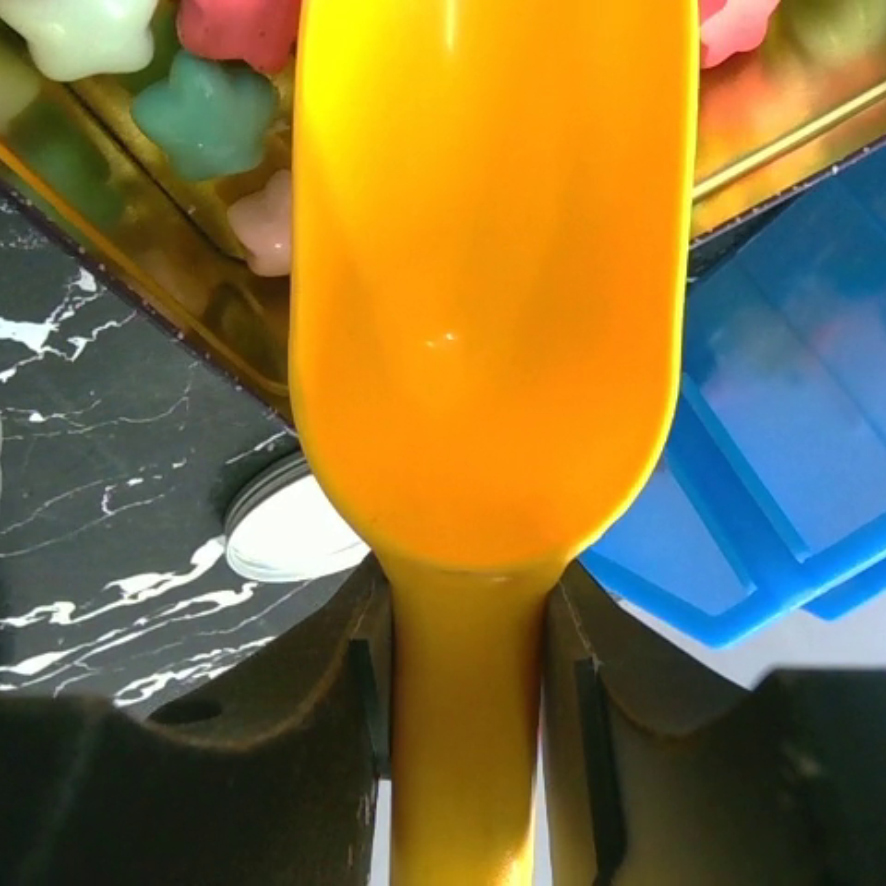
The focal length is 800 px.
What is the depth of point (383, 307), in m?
0.128
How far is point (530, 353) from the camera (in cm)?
12.8
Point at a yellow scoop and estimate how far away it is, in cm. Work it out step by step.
Position in the image: (499, 111)
Opposite edges: (301, 438), (659, 444)
Apparent span = sqrt((659 - 301)^2 + (444 - 438)^2) = 358 px
Physical span: about 5.4 cm
Distance = focal length * physical span / apparent span = 800 * 5.4 / 358 = 12.1 cm
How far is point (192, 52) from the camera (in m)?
0.129
